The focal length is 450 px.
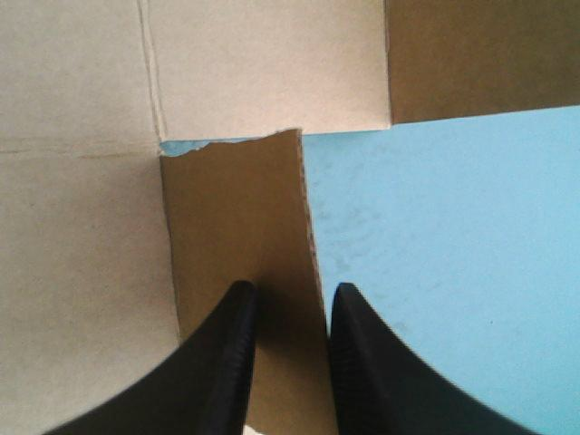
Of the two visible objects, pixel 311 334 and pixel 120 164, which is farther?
pixel 120 164

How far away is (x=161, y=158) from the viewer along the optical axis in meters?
0.161

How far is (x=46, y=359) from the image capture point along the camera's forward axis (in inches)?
5.96

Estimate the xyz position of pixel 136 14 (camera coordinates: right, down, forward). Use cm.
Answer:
(-5.3, -6.3, 15.7)

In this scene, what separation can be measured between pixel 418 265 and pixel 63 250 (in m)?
0.154

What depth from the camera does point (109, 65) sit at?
0.154 m

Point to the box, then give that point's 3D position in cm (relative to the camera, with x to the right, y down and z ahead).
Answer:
(82,226), at (-7.0, 1.0, 15.3)

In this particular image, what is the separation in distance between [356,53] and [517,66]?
0.212ft

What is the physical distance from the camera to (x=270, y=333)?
4.61 inches

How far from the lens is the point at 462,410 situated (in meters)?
0.066

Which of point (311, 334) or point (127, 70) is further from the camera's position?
point (127, 70)

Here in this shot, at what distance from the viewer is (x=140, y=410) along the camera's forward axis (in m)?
0.064

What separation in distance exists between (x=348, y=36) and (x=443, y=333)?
15.0 centimetres

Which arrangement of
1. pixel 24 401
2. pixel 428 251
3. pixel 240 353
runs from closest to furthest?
pixel 240 353
pixel 24 401
pixel 428 251

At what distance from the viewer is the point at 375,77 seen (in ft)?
0.652

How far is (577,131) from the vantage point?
25.8 centimetres

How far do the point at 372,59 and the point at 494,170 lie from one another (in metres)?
0.092

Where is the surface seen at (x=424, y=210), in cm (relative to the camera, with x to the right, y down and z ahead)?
(6.6, 0.7, 21.7)
